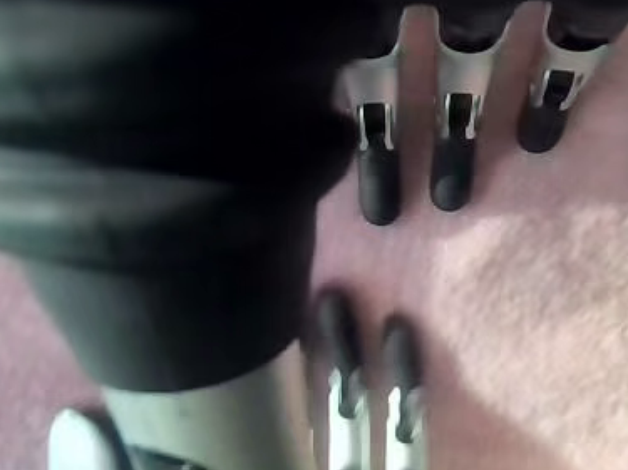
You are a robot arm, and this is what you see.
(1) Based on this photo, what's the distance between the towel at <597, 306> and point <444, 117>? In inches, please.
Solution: 3.9 inches
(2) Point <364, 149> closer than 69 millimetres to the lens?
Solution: nope
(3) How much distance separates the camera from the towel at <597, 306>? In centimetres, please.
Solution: 18.3 centimetres
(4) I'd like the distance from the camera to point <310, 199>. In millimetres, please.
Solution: 64 millimetres
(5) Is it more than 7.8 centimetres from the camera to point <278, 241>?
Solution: nope
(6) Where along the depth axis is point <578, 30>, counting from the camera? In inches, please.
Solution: 4.1 inches
